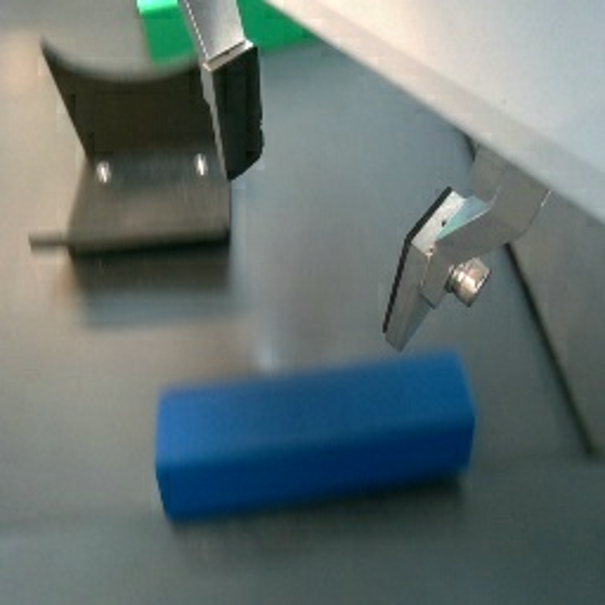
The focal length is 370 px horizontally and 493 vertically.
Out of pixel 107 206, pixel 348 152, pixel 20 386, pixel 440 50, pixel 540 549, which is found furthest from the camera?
pixel 348 152

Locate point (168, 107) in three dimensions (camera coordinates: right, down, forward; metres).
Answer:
(-0.097, -0.112, 0.281)

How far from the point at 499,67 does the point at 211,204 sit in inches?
9.41

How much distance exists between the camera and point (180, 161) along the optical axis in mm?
298

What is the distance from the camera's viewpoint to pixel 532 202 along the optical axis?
3.44 inches

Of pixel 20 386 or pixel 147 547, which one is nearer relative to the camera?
pixel 147 547

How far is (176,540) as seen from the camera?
17.1 cm

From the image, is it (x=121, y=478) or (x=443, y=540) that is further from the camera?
(x=121, y=478)

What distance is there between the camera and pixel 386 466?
17.4 centimetres

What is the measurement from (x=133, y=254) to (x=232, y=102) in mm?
156

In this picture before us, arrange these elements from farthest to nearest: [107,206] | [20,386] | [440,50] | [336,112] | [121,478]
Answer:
[336,112], [107,206], [20,386], [121,478], [440,50]

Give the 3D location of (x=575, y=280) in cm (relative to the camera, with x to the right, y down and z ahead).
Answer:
(17.4, -1.0, 22.7)

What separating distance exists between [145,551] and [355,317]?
15.5 cm

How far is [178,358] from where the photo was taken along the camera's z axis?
0.232 m

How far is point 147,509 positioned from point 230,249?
0.138m

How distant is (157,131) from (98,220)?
71mm

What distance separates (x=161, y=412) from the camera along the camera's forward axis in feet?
0.560

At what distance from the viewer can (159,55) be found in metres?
0.347

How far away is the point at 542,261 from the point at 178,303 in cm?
24.6

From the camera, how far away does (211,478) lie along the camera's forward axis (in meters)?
0.166

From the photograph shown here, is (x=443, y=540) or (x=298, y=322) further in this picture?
(x=298, y=322)

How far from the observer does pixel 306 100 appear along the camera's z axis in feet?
1.133

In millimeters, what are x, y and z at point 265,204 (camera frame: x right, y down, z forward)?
(-23, -58, 289)
